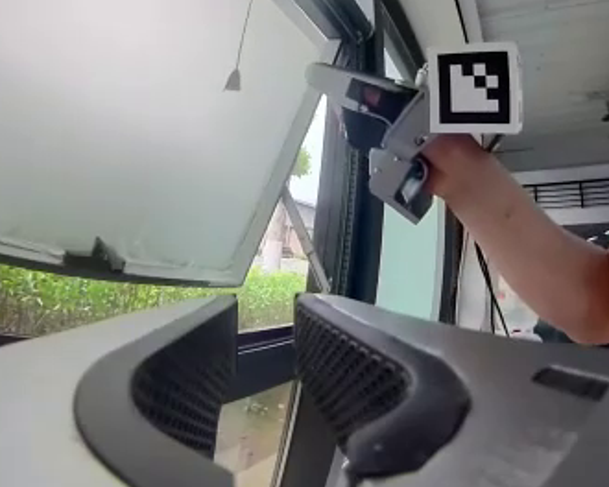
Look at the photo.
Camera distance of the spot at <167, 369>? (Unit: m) 0.078
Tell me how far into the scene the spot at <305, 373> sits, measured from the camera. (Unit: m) 0.121
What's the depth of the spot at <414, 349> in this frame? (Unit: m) 0.079
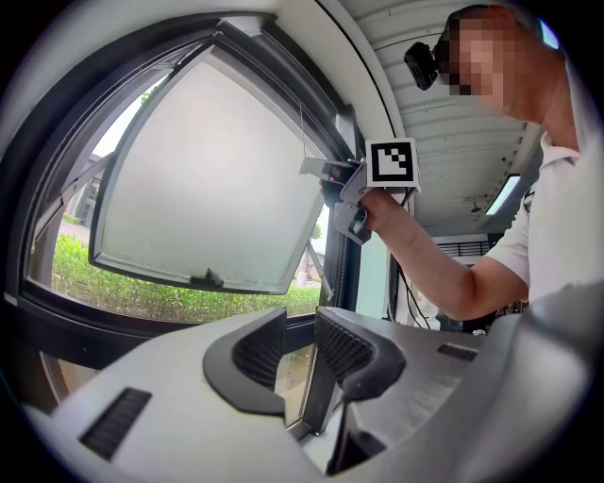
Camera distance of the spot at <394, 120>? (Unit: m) 0.956
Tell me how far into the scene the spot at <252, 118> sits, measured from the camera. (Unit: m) 0.425
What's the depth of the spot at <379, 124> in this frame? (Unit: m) 0.998
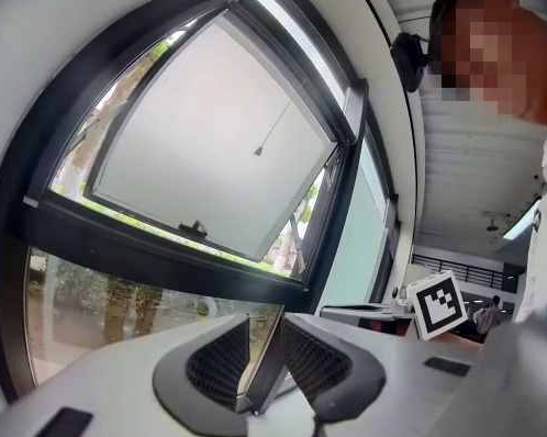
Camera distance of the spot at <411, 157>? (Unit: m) 1.441
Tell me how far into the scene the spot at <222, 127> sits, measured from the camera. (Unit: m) 0.566
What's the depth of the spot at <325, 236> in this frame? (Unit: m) 0.694
